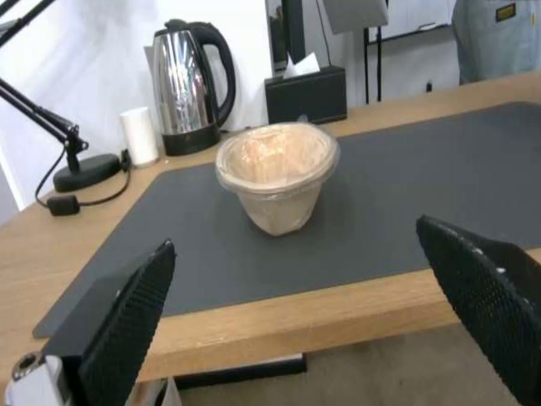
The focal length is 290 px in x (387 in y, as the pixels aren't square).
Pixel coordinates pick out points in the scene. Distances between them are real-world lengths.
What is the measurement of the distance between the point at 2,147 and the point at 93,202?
59.0cm

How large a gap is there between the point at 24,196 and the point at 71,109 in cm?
29.6

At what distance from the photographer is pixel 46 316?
0.970 ft

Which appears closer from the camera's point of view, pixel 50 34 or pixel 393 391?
pixel 50 34

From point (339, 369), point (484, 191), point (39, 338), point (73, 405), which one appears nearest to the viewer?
point (73, 405)

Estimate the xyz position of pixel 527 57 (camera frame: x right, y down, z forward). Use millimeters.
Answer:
(817, -347, 932)

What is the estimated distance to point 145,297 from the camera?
0.092 metres

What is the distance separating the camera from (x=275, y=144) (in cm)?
44.9

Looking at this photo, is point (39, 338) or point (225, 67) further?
point (225, 67)

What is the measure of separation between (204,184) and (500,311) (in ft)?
1.612

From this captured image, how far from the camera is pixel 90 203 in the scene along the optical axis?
547 millimetres

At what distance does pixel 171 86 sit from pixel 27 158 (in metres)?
0.564

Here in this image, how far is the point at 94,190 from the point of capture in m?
0.625

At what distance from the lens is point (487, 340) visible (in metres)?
0.085

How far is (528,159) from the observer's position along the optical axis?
39.5cm

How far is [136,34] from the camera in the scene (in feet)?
2.573

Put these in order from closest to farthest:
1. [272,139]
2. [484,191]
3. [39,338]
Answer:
[39,338] < [484,191] < [272,139]

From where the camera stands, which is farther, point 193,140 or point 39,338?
point 193,140

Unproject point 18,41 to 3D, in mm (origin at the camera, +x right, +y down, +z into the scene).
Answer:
(-677, -325, 781)

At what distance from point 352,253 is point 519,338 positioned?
8.56 inches

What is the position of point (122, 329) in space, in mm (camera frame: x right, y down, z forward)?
(-40, 26, 79)

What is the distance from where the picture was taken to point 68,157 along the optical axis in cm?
67.6
